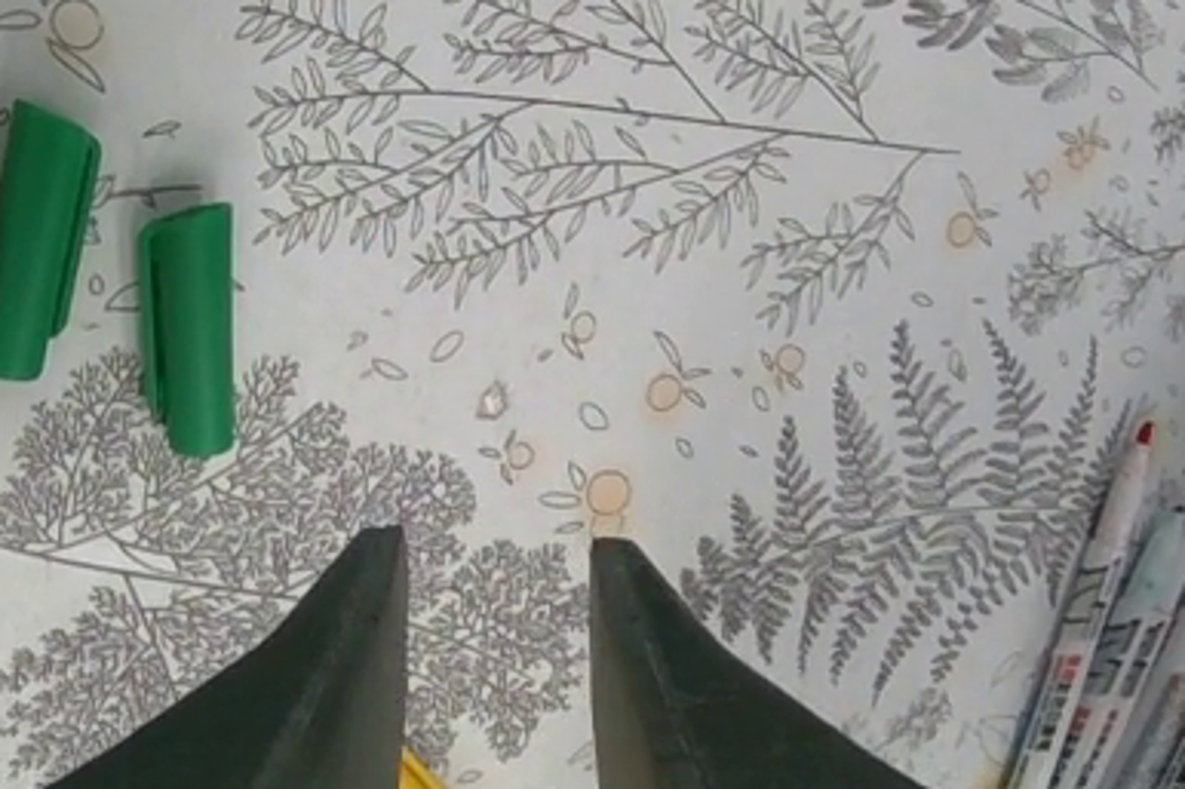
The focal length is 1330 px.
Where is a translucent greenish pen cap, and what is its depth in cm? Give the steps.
Position in the image: (53, 158)
Edge pixels: (4, 379), (59, 117)
Size in pixels = sqrt((59 - 4)^2 + (379 - 117)^2) = 268 px
Physical size: about 4.0 cm
Distance = focal length * physical size / size in pixels = 1330 * 4.0 / 268 = 19.9 cm
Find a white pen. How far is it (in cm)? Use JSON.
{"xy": [1109, 541], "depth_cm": 36.5}
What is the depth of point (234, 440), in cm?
23.4
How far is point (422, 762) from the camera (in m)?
0.273
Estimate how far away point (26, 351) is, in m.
0.201
